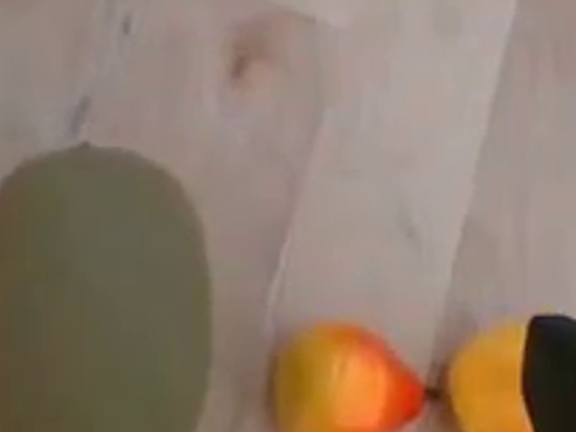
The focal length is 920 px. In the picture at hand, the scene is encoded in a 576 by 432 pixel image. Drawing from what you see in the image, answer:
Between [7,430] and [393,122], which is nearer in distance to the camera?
[7,430]

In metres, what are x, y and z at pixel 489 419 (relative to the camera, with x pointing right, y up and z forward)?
(0.047, -0.048, 0.229)

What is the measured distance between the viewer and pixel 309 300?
233 mm

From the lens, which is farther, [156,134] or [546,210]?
[546,210]

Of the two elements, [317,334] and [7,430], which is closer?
[7,430]

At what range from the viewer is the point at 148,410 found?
0.18 metres

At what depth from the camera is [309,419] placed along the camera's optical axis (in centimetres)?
20.8

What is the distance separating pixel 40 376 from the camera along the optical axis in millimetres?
171

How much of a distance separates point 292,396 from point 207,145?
0.213 feet

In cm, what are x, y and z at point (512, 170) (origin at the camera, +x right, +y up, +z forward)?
(6.0, 1.3, 26.4)

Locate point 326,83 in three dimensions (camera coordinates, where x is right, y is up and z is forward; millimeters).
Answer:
(9, 35, 246)

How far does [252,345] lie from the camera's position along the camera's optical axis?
226 millimetres

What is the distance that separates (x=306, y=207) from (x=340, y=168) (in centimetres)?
1.5

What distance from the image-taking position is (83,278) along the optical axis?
0.550ft

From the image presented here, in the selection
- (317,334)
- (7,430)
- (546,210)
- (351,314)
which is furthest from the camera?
(546,210)

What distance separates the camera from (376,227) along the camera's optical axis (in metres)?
0.24

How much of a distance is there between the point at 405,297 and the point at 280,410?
1.94 inches

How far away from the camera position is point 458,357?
0.24 meters

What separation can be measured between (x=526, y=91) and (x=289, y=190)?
8.0cm

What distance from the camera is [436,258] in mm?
250

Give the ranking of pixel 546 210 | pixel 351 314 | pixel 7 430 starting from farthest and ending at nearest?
pixel 546 210, pixel 351 314, pixel 7 430

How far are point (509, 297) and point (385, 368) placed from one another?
0.202 feet

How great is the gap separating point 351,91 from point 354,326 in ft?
0.22
